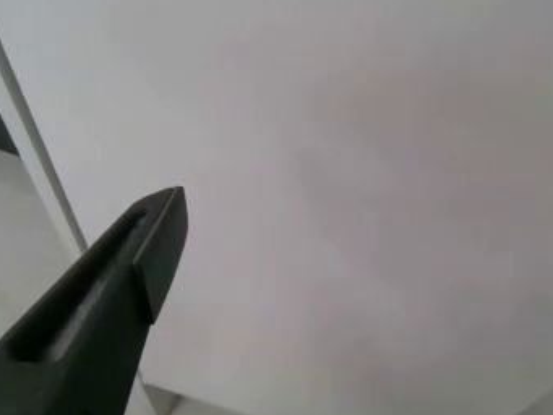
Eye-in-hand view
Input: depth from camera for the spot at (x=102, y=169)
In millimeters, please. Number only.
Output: 234
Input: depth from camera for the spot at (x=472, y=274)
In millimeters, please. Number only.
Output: 212
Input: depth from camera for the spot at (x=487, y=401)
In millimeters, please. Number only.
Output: 291
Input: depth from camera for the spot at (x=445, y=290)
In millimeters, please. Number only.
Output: 226
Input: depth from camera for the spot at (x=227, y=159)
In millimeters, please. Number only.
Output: 207
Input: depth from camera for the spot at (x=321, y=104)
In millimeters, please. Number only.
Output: 174
